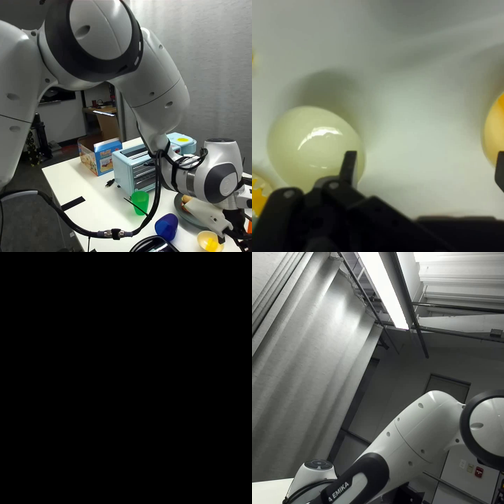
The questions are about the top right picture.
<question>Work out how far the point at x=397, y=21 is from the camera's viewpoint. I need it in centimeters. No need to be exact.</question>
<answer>19cm or so.</answer>
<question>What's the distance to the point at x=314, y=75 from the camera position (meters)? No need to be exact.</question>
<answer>The camera is 0.21m from the point at x=314, y=75.</answer>
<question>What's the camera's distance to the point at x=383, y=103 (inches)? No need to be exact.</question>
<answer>About 8in.</answer>
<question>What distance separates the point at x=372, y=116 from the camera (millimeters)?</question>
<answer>Roughly 222mm from the viewpoint.</answer>
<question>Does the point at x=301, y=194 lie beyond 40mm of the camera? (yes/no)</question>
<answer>yes</answer>
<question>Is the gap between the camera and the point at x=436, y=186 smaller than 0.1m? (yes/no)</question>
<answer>no</answer>
